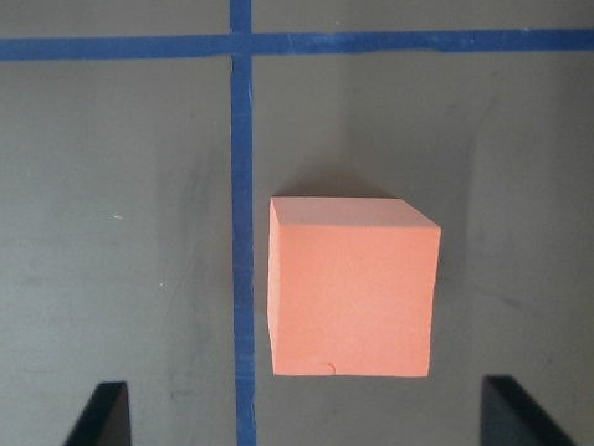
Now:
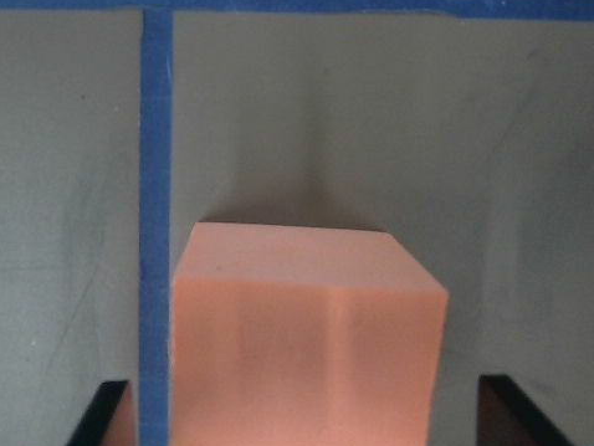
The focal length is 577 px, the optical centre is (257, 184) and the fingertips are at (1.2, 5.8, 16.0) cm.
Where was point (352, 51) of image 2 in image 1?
[372, 78]
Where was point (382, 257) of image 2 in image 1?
[398, 212]
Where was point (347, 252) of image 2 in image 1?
[376, 211]
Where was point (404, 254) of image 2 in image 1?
[413, 210]
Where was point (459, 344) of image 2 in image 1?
[452, 273]
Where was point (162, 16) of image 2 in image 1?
[244, 60]
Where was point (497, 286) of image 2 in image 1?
[476, 233]
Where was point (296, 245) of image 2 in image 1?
[342, 208]
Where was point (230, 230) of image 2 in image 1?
[296, 200]
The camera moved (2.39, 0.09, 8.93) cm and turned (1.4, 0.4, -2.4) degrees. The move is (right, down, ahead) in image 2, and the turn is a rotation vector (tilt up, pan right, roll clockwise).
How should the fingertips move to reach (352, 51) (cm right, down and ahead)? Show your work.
In image 1: (372, 78)
Lens distortion: small
Corrected for the turn = (372, 78) rotated by (-1.4, -0.4, 2.4) degrees = (371, 97)
Shift in y = 97 − 51 = 46 px
Pixels from centre = 97 − 184 = -87 px
Depth = (focal length × move down − pixels from centre × move ahead) / shift = (577 × 0.09 − (-87) × 8.93) / 46 = (51.93 − (-776.91)) / 46 = 828.84 / 46 = 18.0 cm
Right of the camera = (x − centre x) × depth / focal length = (352 − 257) × 18.0 / 577 = 3.0 cm
Down from the camera = (y − centre y) × depth / focal length = (51 − 184) × 18.0 / 577 = -4.1 cm
From the fingertips = (right, down, depth) − fingertips = (3.0, -4.1, 18.0) − (1.2, 5.8, 16.0) = (1.8, -9.9, 2.0) cm
Would closing now pinch that exact spot? no
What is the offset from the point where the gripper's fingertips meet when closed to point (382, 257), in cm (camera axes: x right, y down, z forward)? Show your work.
In image 1: (398, 212)
Lens distortion: small
Corrected for the turn = (398, 212) rotated by (-1.4, -0.4, 2.4) degrees = (392, 232)
Shift in y = 232 − 257 = -25 px
Pixels from centre = 232 − 184 = 48 px
Depth = (focal length × move down − pixels from centre × move ahead) / shift = (577 × 0.09 − 48 × 8.93) / (-25) = (51.93 − 428.64) / (-25) = -376.71 / (-25) = 15.1 cm
Right of the camera = (x − centre x) × depth / focal length = (382 − 257) × 15.1 / 577 = 3.3 cm
Down from the camera = (y − centre y) × depth / focal length = (257 − 184) × 15.1 / 577 = 1.9 cm
From the fingertips = (right, down, depth) − fingertips = (3.3, 1.9, 15.1) − (1.2, 5.8, 16.0) = (2.1, -3.9, -0.9) cm
Would closing now pinch that exact spot? no
